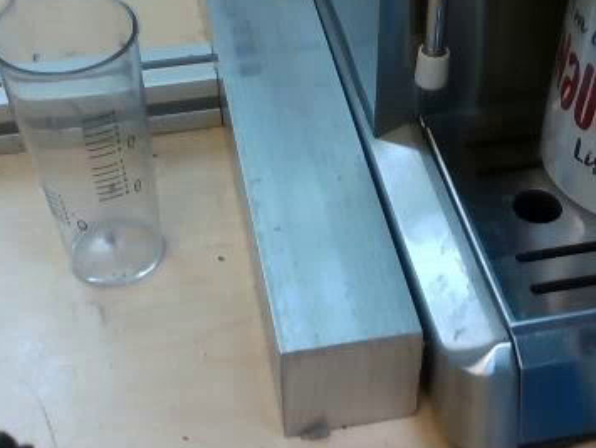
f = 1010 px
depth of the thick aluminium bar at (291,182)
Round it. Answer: about 16 in
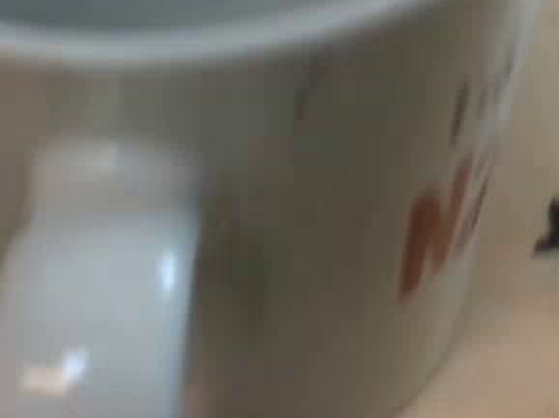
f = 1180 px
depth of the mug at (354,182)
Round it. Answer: about 5 in
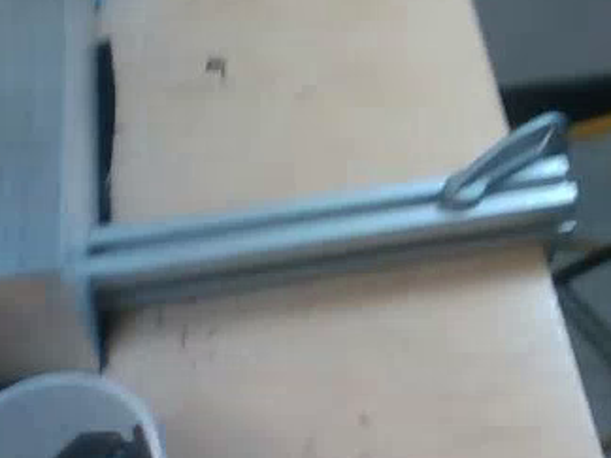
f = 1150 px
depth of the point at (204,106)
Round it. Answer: about 26 in
